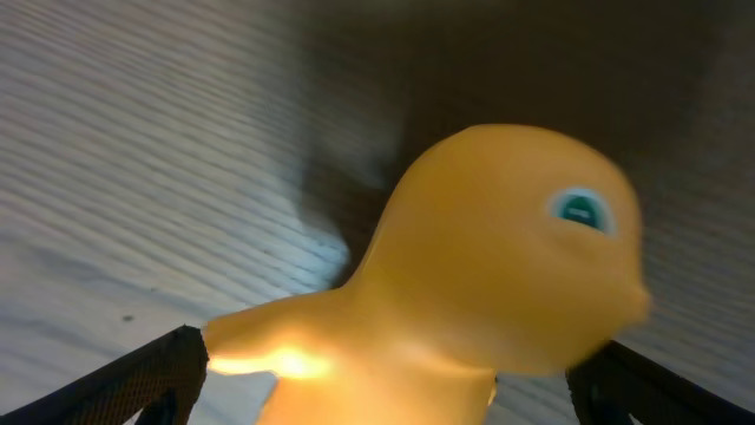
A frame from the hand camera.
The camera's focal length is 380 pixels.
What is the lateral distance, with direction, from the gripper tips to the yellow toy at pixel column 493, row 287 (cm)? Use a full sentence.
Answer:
The horizontal offset in the image from the tool tip to the yellow toy at pixel column 493, row 287 is 2.1cm right.
